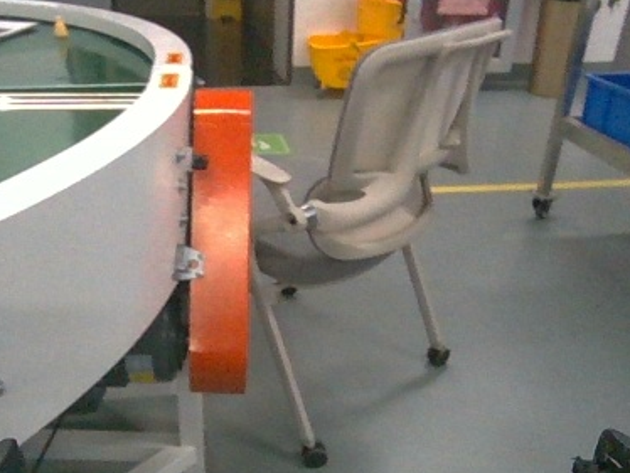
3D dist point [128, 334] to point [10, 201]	25.2 centimeters
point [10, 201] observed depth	57.8 centimeters
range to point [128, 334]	77.8 centimeters
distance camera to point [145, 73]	116.8 centimeters
